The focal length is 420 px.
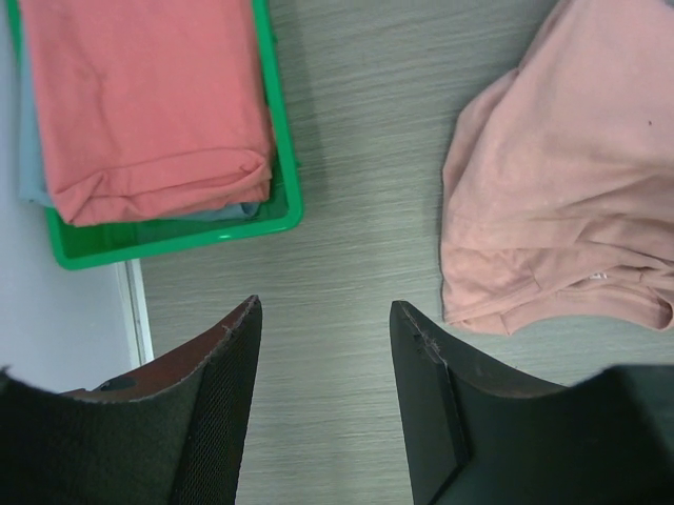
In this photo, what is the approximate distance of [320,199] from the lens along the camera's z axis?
412 mm

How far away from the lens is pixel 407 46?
1.290 feet

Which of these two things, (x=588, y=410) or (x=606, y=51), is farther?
(x=606, y=51)

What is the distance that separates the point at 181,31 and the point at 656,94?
412mm

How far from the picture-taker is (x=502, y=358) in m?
0.392

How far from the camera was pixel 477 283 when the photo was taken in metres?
0.386

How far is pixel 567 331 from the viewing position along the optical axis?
382 millimetres

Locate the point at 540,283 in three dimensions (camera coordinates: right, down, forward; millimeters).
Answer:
(186, 26, 378)

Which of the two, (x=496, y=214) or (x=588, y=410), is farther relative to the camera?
(x=496, y=214)

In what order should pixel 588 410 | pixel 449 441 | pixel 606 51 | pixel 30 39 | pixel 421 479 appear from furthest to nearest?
pixel 30 39 → pixel 606 51 → pixel 421 479 → pixel 449 441 → pixel 588 410

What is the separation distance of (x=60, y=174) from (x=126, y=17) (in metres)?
0.167

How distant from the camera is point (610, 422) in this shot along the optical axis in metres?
0.039

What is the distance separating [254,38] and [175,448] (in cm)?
39.5

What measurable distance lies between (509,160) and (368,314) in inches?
7.46

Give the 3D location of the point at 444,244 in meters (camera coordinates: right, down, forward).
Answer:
(0.097, -0.009, 0.374)

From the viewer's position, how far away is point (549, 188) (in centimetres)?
33.2

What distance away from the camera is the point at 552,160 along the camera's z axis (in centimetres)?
32.8
